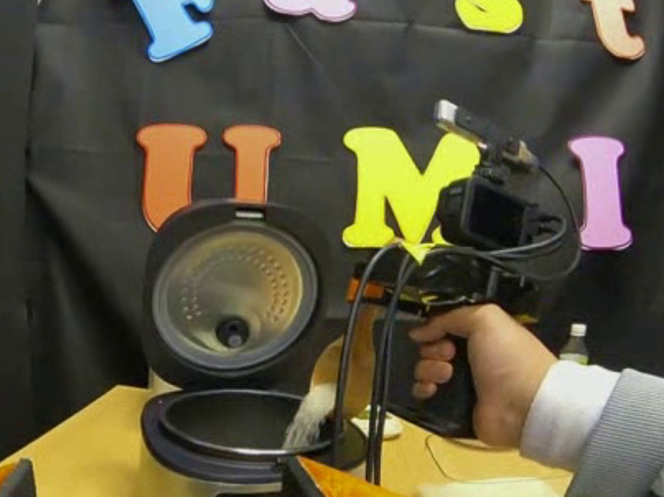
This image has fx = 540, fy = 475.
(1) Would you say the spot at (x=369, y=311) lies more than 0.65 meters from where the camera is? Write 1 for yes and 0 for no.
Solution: 0
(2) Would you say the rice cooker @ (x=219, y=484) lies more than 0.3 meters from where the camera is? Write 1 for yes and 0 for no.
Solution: 1
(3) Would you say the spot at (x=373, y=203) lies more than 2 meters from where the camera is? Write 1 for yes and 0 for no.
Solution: 0
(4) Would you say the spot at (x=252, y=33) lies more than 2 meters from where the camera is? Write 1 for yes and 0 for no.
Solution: 0
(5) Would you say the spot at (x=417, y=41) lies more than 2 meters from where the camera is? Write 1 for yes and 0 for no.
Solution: 0
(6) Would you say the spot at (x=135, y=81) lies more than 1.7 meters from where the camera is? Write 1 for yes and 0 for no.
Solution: 0
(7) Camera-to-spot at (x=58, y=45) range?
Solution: 1.051 meters
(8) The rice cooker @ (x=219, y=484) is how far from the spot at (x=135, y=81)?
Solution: 1.045 meters
